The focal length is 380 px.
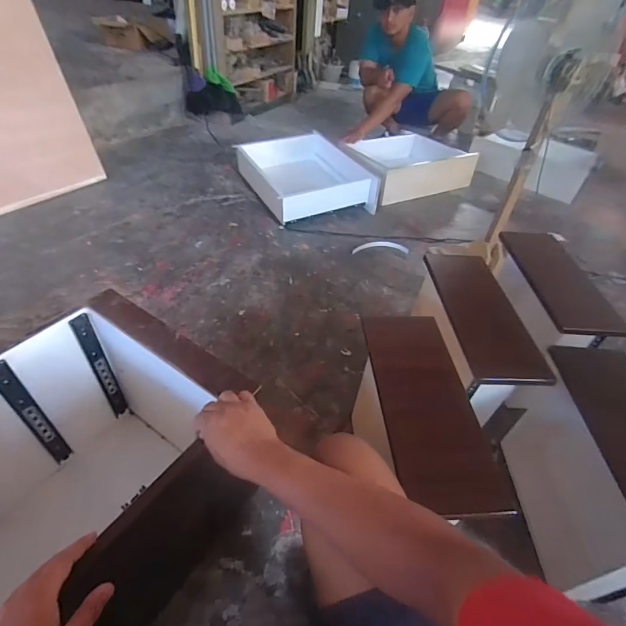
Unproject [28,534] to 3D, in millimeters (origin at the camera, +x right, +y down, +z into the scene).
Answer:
(-653, 510, 882)

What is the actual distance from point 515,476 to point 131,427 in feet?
3.58

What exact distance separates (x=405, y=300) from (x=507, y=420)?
24.28 inches

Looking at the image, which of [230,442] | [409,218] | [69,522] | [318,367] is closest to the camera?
[230,442]

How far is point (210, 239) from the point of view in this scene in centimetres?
175.1

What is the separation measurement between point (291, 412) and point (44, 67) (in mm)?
2109

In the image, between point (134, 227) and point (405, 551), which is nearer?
point (405, 551)

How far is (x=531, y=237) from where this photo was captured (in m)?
1.07

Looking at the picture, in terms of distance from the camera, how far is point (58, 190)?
2.04 m

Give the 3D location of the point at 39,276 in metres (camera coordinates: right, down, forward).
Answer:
(-1.064, -0.141, 1.490)

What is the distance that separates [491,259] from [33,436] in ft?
5.41

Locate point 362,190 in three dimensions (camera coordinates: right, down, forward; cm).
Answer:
(25.1, -62.5, 196.1)

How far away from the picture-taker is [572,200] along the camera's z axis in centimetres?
240.5

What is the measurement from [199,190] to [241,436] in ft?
6.23

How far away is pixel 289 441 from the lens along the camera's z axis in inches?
42.28

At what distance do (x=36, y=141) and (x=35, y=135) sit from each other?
32mm

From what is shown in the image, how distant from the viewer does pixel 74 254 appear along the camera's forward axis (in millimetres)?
1593

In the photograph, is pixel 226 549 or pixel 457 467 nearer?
pixel 457 467

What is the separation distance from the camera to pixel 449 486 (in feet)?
2.13

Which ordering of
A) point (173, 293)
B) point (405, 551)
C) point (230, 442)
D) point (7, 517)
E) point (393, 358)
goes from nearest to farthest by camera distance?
1. point (405, 551)
2. point (230, 442)
3. point (393, 358)
4. point (7, 517)
5. point (173, 293)

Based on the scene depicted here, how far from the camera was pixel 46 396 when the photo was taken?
80.1 cm

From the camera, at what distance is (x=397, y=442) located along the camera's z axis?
70.4cm
